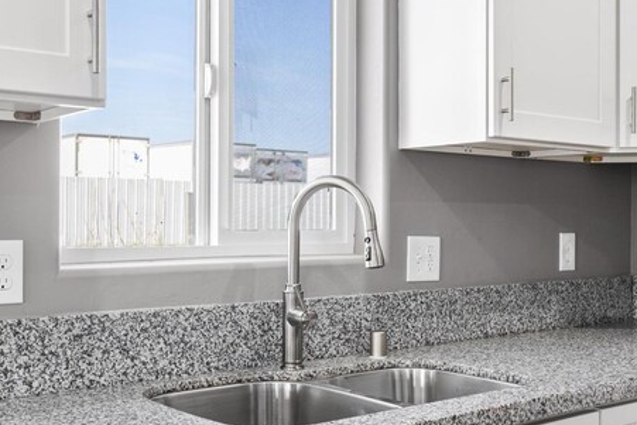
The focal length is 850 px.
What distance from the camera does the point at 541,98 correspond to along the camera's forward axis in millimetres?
2069

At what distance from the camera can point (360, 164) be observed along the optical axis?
7.27ft

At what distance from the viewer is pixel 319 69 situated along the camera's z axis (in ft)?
7.22

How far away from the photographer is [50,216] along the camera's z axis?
5.26ft

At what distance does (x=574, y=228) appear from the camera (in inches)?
104

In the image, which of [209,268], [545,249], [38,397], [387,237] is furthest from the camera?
[545,249]

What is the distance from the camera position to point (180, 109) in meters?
1.93

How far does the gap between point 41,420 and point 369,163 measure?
3.65 ft

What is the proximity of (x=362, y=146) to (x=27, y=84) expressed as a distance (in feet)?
3.54

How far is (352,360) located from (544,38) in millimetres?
912

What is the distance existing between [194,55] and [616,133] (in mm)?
1148

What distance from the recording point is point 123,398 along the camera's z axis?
151 cm

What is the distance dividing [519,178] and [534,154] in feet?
0.48

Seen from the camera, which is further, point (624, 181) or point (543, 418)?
point (624, 181)

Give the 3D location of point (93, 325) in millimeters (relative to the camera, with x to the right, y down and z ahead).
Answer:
(-427, 215, 1621)

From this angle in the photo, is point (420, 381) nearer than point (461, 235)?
Yes

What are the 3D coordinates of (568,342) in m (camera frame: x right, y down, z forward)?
(0.65, 0.34, 2.20)

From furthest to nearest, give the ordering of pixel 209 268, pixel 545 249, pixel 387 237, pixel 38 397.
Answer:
pixel 545 249 > pixel 387 237 > pixel 209 268 > pixel 38 397

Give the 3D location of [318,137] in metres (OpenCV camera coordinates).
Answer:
(0.00, -0.19, 2.19)

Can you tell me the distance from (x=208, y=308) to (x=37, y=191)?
423 mm

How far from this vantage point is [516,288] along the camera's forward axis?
95.0 inches

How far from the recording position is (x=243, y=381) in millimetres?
1718
